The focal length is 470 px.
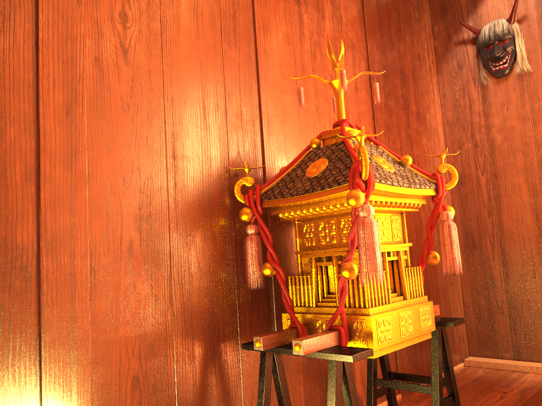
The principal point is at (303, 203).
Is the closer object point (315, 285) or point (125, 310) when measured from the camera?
point (125, 310)

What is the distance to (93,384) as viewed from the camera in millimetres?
1267

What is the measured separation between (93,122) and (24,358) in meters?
0.66

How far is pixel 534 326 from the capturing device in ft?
8.71

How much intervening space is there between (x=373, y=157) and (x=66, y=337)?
106cm

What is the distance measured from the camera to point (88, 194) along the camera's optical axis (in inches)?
52.2

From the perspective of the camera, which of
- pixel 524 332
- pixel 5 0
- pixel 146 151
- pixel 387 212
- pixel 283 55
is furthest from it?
pixel 524 332

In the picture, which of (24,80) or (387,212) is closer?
(24,80)

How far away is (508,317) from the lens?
2751mm

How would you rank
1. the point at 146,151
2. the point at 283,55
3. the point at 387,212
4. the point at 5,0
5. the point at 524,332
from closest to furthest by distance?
the point at 5,0
the point at 146,151
the point at 387,212
the point at 283,55
the point at 524,332

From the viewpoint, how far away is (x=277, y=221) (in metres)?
1.84

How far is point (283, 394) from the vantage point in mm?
1518

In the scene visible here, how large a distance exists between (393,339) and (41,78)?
1.26 metres

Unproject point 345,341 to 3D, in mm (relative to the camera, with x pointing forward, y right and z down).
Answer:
(1403, 125, 415)

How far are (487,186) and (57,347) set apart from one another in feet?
8.08

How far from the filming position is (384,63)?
2624 millimetres

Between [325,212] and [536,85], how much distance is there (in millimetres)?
1854

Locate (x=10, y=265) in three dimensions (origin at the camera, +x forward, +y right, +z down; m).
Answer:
(1.16, -0.73, 0.16)

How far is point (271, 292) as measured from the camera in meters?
1.78

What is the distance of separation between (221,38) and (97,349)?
1.16 meters

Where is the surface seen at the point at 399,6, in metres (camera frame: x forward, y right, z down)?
(2.85, 0.58, -1.20)

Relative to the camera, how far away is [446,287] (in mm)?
2805

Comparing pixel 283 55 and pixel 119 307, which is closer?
pixel 119 307
